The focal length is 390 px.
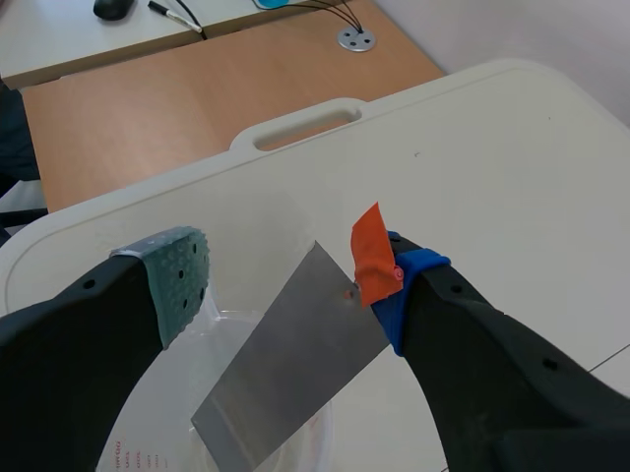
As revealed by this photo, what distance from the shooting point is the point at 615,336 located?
26.9 centimetres

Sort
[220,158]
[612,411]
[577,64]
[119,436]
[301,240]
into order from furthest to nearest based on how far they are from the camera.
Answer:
[577,64] → [220,158] → [301,240] → [119,436] → [612,411]

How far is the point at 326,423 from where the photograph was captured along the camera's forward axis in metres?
0.234

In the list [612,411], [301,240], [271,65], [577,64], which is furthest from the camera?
[271,65]

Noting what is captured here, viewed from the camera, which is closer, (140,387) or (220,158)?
(140,387)

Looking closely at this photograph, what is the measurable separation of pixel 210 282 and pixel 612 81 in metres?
0.545

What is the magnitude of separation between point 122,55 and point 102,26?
0.079 m

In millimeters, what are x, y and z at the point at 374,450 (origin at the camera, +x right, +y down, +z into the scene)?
(32, 130, 228)

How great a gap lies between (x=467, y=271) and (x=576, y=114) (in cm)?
21.9

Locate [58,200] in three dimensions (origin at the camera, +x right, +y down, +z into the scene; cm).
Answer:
(-39.1, -5.0, 56.6)

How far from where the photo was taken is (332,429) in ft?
0.764

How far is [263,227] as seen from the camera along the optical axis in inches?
11.60

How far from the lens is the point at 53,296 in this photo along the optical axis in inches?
10.31

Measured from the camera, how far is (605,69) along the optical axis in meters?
0.484

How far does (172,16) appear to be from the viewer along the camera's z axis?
2.394 ft

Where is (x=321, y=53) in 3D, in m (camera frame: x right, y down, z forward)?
(0.000, -0.348, 0.741)

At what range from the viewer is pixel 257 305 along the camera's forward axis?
267 millimetres

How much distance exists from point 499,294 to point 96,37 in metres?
0.794

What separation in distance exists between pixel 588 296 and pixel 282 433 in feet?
0.809

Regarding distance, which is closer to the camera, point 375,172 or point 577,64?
point 375,172

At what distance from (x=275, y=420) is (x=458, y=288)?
11.8 cm

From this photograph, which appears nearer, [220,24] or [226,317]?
[226,317]

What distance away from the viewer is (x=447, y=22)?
2.235 feet
